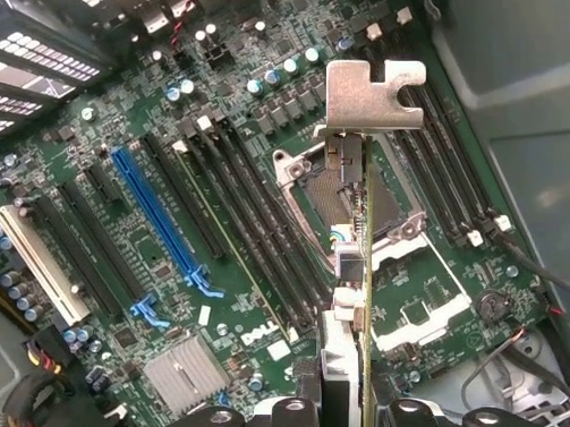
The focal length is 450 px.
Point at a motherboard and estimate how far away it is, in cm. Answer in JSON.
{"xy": [160, 219], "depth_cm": 28.3}
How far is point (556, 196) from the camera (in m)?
0.24
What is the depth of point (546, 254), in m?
0.29
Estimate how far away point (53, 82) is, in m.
0.25
